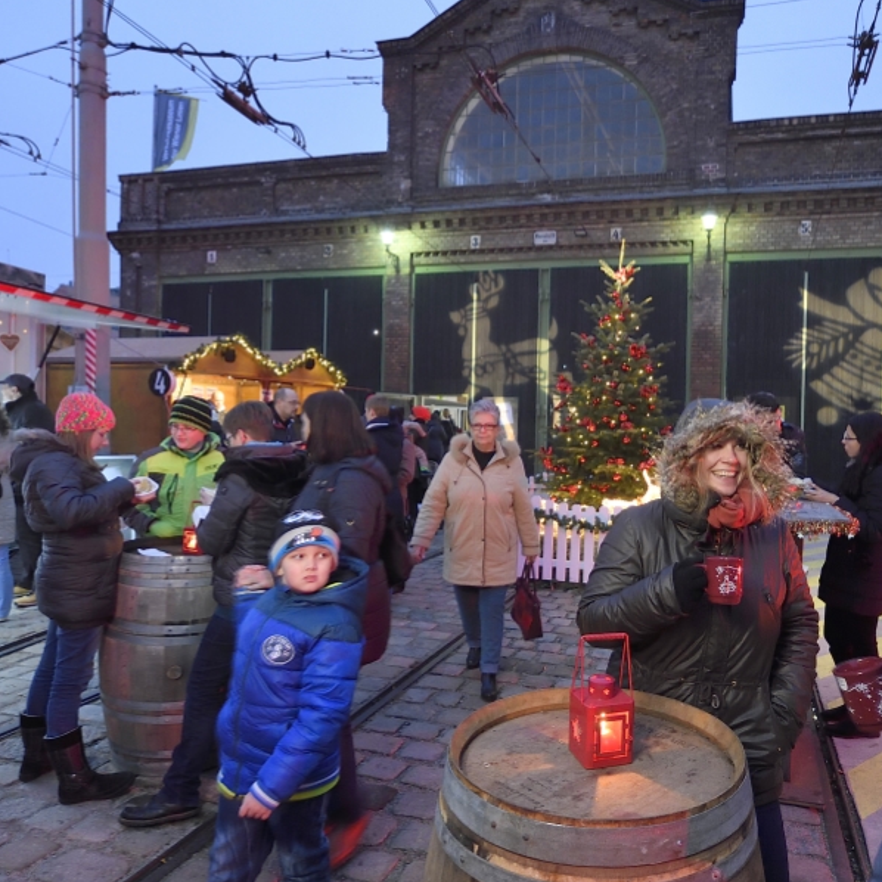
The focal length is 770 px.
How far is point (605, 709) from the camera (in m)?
1.94
